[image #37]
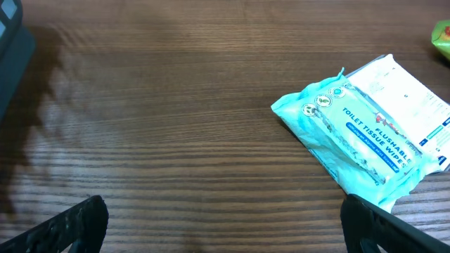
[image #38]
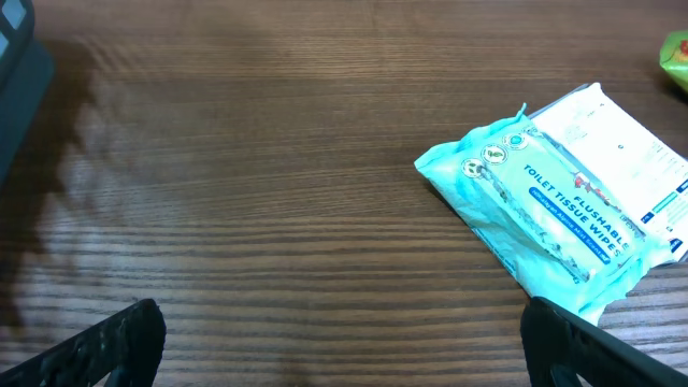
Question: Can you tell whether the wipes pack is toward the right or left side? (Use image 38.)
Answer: Right.

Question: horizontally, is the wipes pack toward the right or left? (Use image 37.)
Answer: Right.

